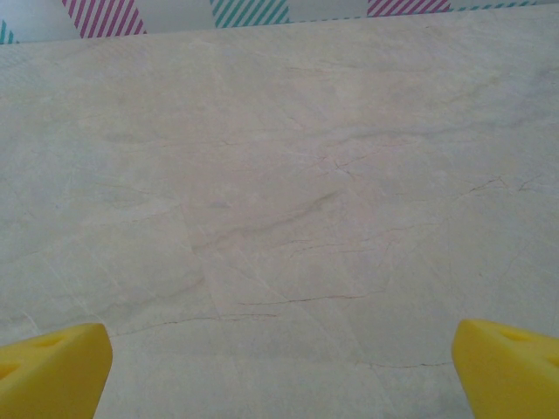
Q1. Quick one: how much further out is the surface at (495, 198) than the surface at (487, 374)?
(A) 7in (B) 2in (C) 3in (D) 5in
A1. (D)

Q2. camera to the surface at (457, 81) distance pls
(A) 11in (B) 6in
A2. (A)

Q3. If I'm looking through this camera, how far away is the surface at (40, 137)?
(A) 11in (B) 7in
A3. (A)

Q4. Need depth of the surface at (215, 371) from the camera.
(A) 4in (B) 6in
A4. (B)

Q5. farther from camera: the surface at (305, 333) or the surface at (518, 34)?
(A) the surface at (518, 34) (B) the surface at (305, 333)
A5. (A)

